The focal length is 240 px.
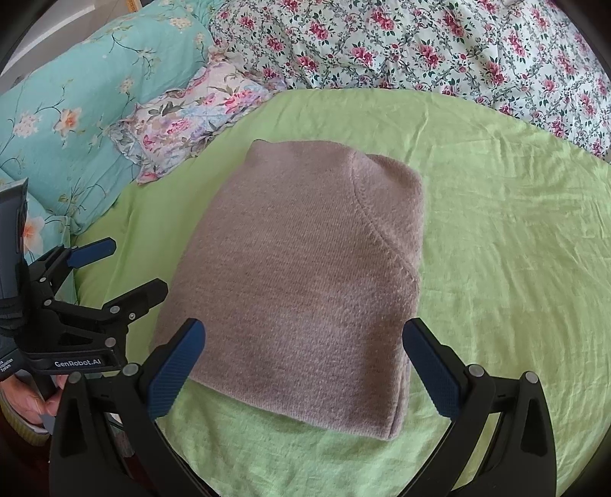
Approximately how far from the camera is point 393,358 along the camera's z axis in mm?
140

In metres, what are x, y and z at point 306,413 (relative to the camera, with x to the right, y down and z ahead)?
(0.002, 0.109, 0.138)

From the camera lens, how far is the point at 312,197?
22.8cm

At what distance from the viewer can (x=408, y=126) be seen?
1.170 ft

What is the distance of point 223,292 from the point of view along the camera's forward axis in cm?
18.8

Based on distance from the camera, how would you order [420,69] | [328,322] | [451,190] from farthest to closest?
[420,69], [451,190], [328,322]

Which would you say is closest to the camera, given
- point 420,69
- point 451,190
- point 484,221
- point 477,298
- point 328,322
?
point 328,322

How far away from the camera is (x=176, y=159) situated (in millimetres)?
524

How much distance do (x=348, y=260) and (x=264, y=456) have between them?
0.187 metres

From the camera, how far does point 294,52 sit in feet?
1.489

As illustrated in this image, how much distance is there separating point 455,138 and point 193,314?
0.464m

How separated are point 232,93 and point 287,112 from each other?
21.0 centimetres

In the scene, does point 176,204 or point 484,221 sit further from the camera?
point 176,204

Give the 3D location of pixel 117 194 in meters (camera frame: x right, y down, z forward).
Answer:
(-0.515, -0.167, 0.494)

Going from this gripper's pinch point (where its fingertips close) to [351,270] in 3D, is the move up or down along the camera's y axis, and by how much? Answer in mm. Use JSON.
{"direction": "up", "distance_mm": 25}

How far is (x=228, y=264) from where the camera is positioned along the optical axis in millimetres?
200

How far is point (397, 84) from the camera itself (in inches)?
17.16

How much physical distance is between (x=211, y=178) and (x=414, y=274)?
399mm

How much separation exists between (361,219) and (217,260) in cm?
13.3

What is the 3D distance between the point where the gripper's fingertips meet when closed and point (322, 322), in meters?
0.038

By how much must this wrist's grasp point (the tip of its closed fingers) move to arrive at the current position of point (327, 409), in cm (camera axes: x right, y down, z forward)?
(1.5, 6.8, 0.6)

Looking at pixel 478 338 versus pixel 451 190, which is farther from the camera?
pixel 451 190

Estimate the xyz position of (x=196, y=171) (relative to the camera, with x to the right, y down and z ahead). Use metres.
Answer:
(-0.238, -0.185, 0.464)

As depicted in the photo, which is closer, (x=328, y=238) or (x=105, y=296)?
(x=328, y=238)

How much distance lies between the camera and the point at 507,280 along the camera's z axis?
18.7 centimetres

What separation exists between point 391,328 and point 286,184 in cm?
17.7

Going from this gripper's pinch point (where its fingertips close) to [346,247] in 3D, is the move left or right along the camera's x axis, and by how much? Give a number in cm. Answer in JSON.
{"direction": "right", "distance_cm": 3.3}
